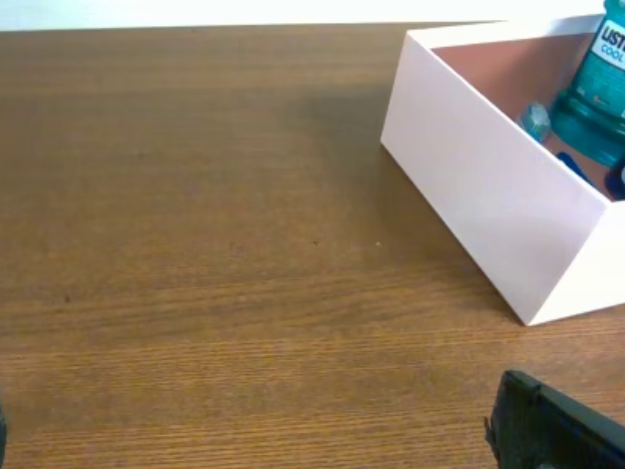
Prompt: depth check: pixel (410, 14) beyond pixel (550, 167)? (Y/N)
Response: Y.

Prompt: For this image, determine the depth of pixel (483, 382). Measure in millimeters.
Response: 276mm.

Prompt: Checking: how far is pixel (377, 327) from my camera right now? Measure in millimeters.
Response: 293mm.

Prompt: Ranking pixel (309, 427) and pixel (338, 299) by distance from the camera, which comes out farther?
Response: Pixel (338, 299).

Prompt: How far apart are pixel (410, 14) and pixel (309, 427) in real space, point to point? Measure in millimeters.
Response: 527mm.

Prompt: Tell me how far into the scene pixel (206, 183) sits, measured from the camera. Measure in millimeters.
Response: 367mm.

